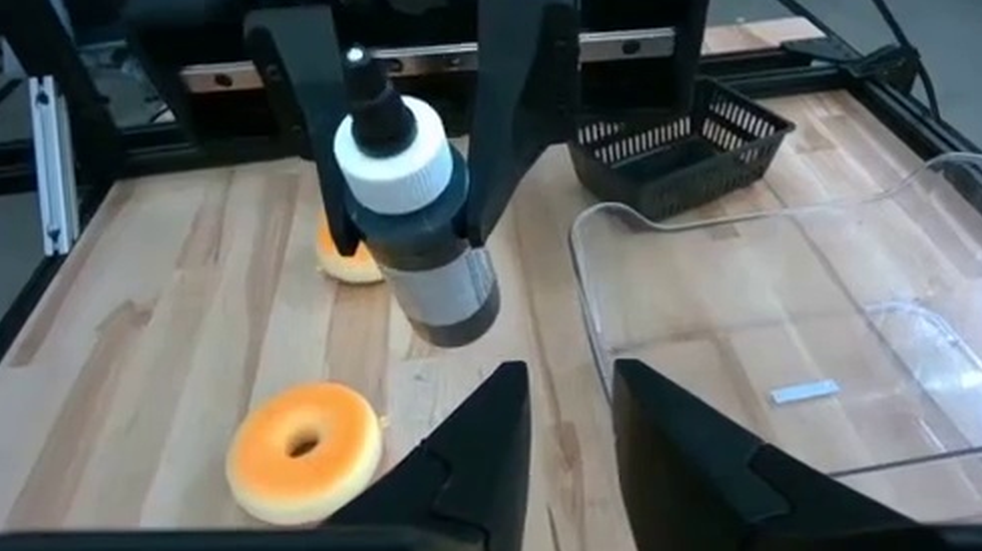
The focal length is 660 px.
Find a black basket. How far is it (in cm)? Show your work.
Pixel: (674, 181)
Opposite edges: (586, 186), (773, 114)
Apparent size = √((773 − 586)² + (186 − 114)²) = 200 px
Real size ≈ 16.1 cm
Distance = focal length × real size / apparent size = 660 × 16.1 / 200 = 53.1 cm
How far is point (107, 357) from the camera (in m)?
0.449
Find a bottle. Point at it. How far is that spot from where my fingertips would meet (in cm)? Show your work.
Where the fingertips would meet: pixel (586, 398), depth ≈ 10.9 cm
Bottle: pixel (401, 163), depth ≈ 15.3 cm
Ahead = object depth − fingertip depth = 15.3 − 10.9 = 4.4 cm
Right of the fingertips ≈ -3.9 cm
Down from the fingertips ≈ -4.7 cm
Total distance = √(ahead² + right² + down²) = √(4.4² + (-3.9)² + (-4.7)²) = 7.5 cm
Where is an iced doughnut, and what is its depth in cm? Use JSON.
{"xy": [305, 453], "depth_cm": 34.6}
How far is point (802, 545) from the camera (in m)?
0.049
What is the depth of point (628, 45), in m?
0.217
